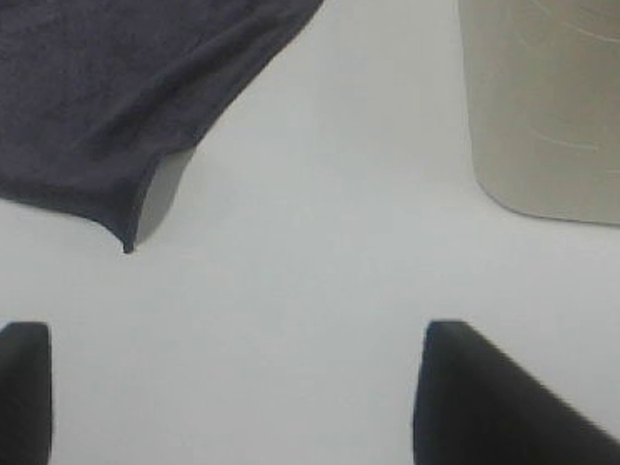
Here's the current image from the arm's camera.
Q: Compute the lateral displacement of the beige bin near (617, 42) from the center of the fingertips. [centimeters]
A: It's 15.7 cm right.
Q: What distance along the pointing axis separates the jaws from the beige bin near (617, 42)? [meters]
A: 0.225 m forward.
